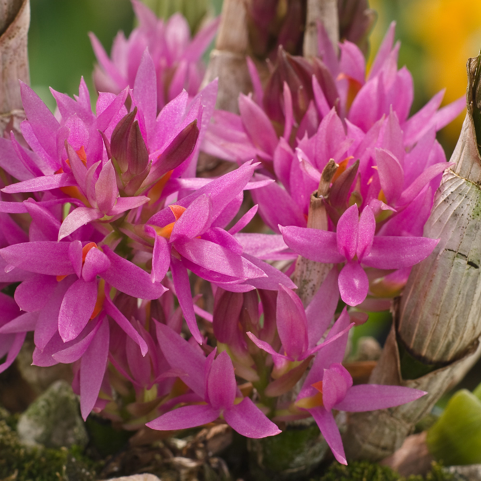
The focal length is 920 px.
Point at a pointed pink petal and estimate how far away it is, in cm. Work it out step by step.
Position in the image: (94, 369)
Edges: (84, 419), (103, 322)
Apparent size = sqrt((103 - 84)^2 + (419 - 322)^2) = 99 px
Real size: about 1.5 cm
Distance from the camera = focal length * real size / apparent size = 920 * 1.5 / 99 = 13.9 cm
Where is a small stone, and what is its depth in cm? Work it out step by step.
Position in the image: (54, 419)
Edges: (21, 441), (78, 403)
Apparent size = sqrt((78 - 21)^2 + (441 - 403)^2) = 69 px
Real size: about 1.4 cm
Distance from the camera = focal length * real size / apparent size = 920 * 1.4 / 69 = 18.7 cm
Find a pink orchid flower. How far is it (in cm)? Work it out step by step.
Position in the image: (357, 250)
Edges: (285, 242), (426, 256)
Apparent size = sqrt((426 - 285)^2 + (256 - 242)^2) = 142 px
Real size: about 2.2 cm
Distance from the camera = focal length * real size / apparent size = 920 * 2.2 / 142 = 14.3 cm
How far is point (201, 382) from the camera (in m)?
0.146
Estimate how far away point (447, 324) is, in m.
0.153
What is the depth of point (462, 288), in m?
0.149
